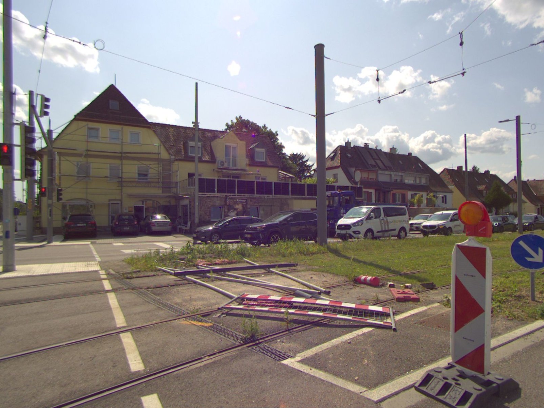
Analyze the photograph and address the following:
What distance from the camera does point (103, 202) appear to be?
27.4 metres

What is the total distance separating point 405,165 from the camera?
5396cm

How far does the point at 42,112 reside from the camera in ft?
43.6

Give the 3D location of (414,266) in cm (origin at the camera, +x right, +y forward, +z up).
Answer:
(408, 970, -170)

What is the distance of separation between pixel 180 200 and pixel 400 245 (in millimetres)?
19569

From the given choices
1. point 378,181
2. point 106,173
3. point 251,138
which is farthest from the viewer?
point 378,181

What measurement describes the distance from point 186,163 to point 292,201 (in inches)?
411

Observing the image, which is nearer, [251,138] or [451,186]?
[251,138]

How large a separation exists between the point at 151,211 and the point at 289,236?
19213 mm

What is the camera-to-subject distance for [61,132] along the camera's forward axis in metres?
26.0

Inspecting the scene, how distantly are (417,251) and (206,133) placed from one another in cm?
2617

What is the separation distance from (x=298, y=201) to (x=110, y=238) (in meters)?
16.8

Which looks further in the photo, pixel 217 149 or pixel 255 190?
pixel 217 149

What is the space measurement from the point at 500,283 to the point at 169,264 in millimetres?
7747

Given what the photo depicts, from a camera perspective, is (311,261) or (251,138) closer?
(311,261)

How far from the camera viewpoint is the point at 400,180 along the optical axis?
4939 centimetres

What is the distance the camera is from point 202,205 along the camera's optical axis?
2613 centimetres

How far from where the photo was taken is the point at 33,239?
19334mm

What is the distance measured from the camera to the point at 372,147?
52084mm

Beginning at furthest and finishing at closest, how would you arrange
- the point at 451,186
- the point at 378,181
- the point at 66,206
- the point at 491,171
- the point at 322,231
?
the point at 491,171 → the point at 451,186 → the point at 378,181 → the point at 66,206 → the point at 322,231

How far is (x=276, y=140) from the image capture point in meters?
54.6

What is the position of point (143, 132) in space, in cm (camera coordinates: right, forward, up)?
(-1125, 2912, 604)

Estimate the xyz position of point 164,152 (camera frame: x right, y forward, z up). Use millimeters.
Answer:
(-9746, 29981, 4500)
